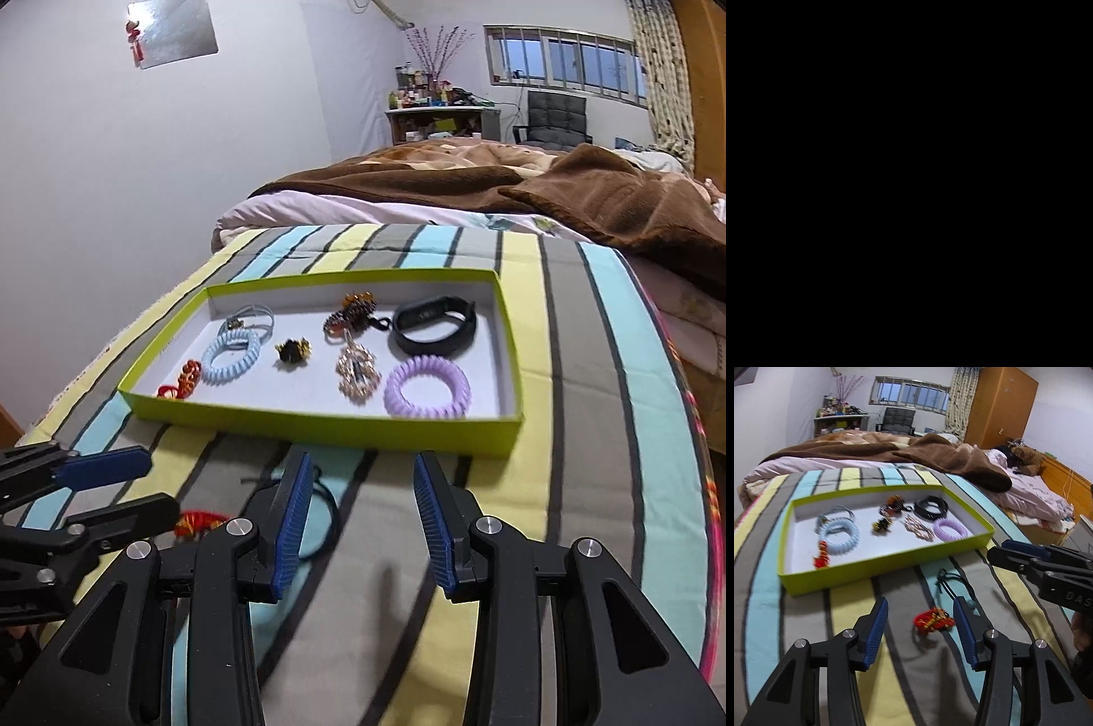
### Tell which is farther away: the small knotted charm @ (932, 623) or the spot at (852, 493).
[A] the small knotted charm @ (932, 623)
[B] the spot at (852, 493)
[B] the spot at (852, 493)

### Find the depth of the spot at (859, 648).
[A] 7 centimeters
[B] 3 centimeters
[C] 1 centimeter
[A] 7 centimeters

### Give me the depth of the spot at (970, 630).
[A] 4 centimeters
[B] 8 centimeters
[B] 8 centimeters

### is the spot at (925, 647) further away than 7 centimeters from cam
[A] Yes
[B] No
[A] Yes

